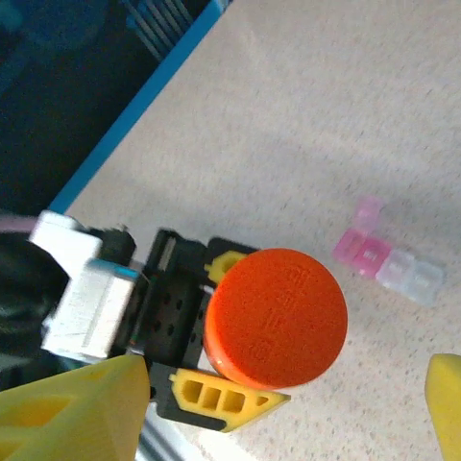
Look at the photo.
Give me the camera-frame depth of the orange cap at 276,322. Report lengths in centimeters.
~13 centimeters
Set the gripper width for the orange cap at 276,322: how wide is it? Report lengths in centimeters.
~5 centimeters
